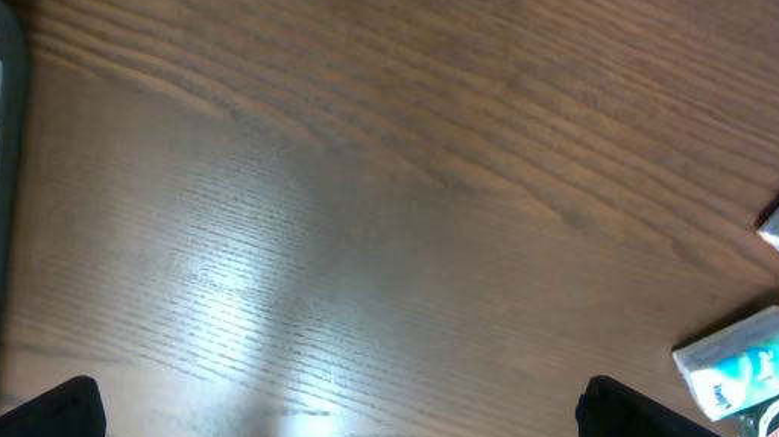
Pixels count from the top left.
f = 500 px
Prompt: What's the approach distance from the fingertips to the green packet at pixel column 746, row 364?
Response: About 18.3 centimeters.

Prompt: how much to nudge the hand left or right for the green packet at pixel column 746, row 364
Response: 27.5 centimeters right.

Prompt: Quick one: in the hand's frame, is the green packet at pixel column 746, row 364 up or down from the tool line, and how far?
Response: 15.1 centimeters down.

